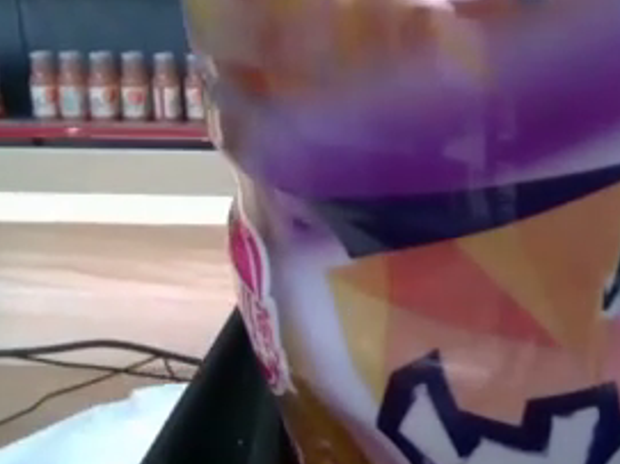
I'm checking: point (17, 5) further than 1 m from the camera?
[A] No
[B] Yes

[B] Yes

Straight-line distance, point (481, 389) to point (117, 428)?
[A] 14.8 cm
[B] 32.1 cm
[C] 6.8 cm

[B] 32.1 cm

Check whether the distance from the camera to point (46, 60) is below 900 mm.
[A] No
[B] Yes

[A] No

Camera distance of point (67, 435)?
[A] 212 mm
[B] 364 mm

[B] 364 mm

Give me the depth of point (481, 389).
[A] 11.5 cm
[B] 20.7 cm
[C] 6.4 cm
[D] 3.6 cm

[C] 6.4 cm

